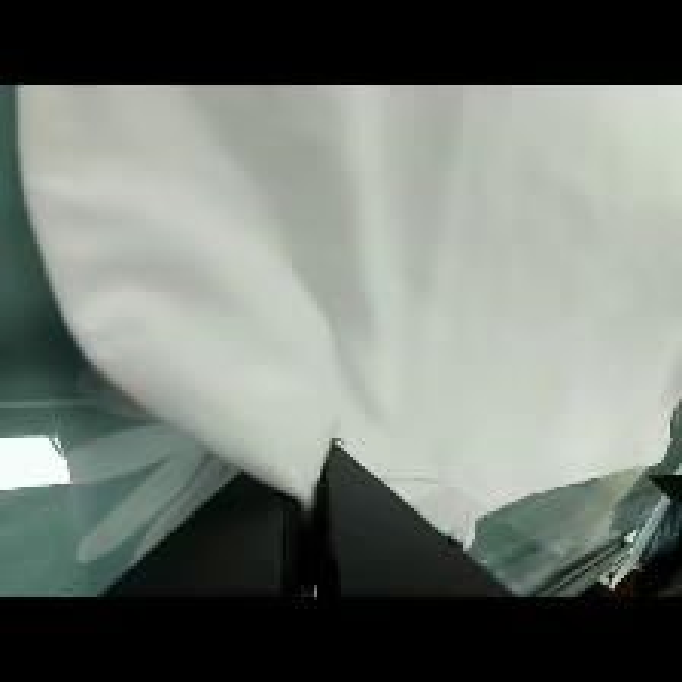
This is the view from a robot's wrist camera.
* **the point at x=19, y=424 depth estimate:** 14.8 cm
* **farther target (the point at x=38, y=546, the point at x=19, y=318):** the point at x=38, y=546
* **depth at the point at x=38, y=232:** 13.1 cm
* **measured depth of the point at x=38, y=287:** 13.7 cm
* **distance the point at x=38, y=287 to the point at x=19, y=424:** 3.0 cm
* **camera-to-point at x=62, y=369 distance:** 14.8 cm
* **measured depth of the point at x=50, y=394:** 14.9 cm
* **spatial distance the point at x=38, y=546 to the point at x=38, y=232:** 7.6 cm
